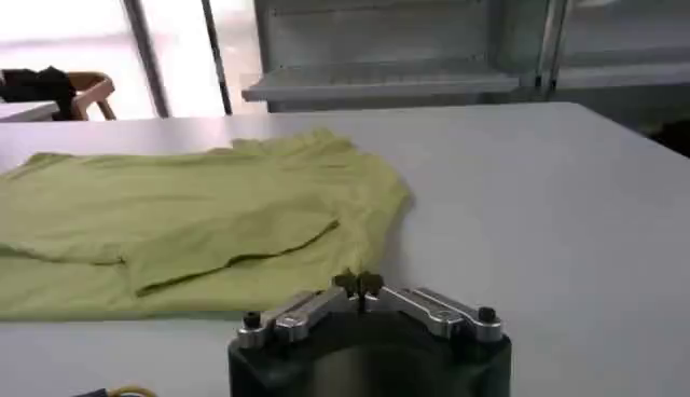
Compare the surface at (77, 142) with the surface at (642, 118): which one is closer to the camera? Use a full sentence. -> Weighing the surface at (77, 142) against the surface at (642, 118) for camera distance, the nearer is the surface at (77, 142).
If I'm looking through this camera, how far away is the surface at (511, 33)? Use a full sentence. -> The surface at (511, 33) sits 1.216 m from the camera.
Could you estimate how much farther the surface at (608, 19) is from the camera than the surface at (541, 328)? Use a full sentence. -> The surface at (608, 19) sits deeper in the scene than the surface at (541, 328), by 1.122 m.
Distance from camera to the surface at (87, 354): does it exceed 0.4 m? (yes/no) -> no
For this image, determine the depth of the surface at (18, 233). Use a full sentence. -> By my estimate, the surface at (18, 233) is 0.340 m from the camera.
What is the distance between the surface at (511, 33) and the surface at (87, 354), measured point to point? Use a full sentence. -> Taking depth into account, the surface at (511, 33) and the surface at (87, 354) are 1.406 m apart.
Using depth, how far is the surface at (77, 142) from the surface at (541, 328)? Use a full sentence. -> The surface at (541, 328) lies at a distance from the surface at (77, 142) of about 0.720 m.
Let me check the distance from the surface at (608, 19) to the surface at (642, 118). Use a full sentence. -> The surface at (608, 19) and the surface at (642, 118) are 0.424 m apart.
